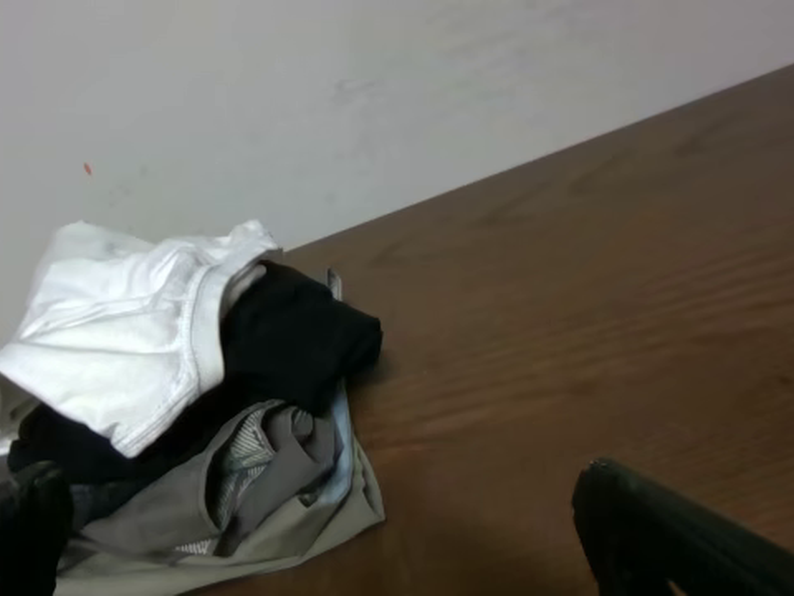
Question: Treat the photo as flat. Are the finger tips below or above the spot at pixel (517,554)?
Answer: The finger tips appear above the spot at pixel (517,554) in the photo.

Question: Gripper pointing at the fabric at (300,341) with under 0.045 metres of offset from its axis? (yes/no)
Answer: No

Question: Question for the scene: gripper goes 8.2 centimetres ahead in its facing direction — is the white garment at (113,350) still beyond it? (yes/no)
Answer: Yes

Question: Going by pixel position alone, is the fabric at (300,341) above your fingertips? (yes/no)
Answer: Yes.

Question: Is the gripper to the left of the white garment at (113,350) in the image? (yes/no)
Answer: No

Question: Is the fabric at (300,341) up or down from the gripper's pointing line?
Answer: The gripper should go down.

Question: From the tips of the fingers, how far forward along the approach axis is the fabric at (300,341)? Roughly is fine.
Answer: 0.20 metres along the approach axis.

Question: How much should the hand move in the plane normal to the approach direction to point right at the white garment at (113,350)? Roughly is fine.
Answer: You'd move 0.11 metres left and 0.08 metres down.

